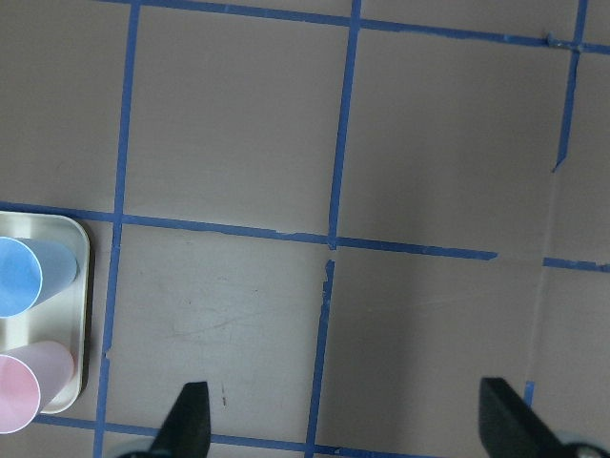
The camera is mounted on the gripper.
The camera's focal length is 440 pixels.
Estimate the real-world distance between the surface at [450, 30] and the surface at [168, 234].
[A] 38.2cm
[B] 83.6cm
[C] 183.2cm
A
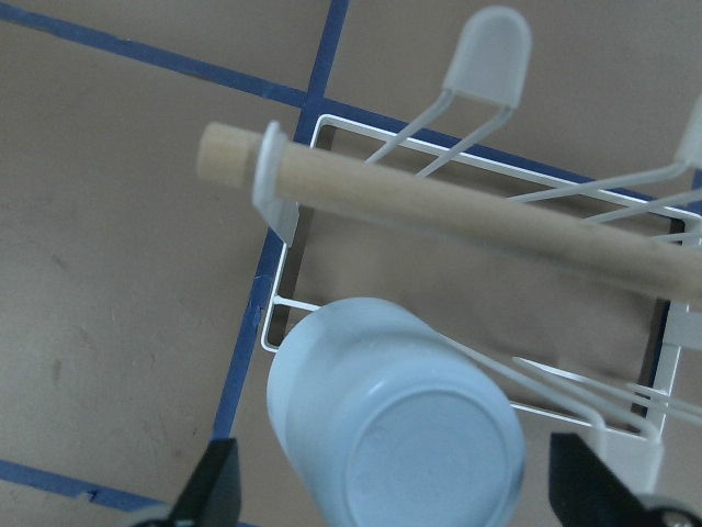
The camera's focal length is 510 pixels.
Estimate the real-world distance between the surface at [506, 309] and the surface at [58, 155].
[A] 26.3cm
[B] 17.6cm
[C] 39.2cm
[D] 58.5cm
A
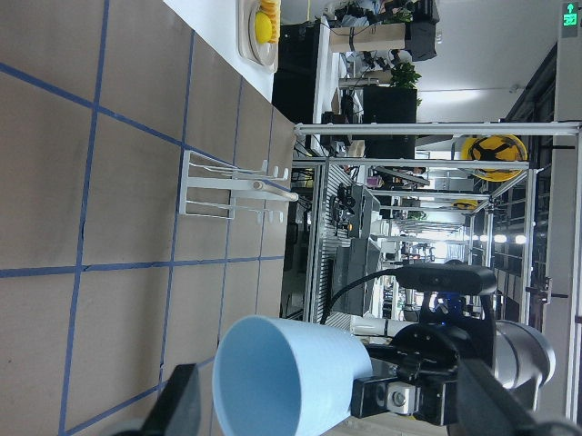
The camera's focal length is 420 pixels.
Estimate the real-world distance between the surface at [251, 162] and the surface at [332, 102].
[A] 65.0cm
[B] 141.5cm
B
